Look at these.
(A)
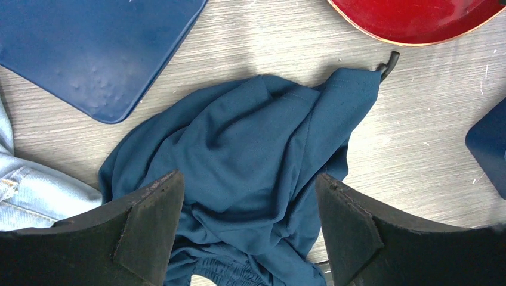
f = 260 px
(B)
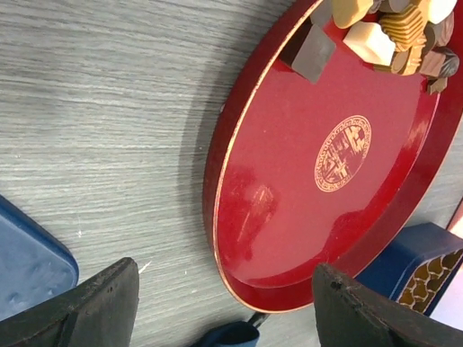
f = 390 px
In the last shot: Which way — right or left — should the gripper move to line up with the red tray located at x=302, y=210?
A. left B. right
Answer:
B.
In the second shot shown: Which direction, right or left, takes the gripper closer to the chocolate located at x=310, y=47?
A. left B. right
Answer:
B.
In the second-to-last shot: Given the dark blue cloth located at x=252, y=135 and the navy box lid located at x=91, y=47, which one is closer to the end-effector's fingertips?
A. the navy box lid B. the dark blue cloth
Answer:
B.
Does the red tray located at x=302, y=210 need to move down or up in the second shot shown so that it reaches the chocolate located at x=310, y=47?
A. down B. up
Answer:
B.
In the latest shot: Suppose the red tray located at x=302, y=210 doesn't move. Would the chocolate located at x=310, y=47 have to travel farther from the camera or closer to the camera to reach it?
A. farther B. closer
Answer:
A.
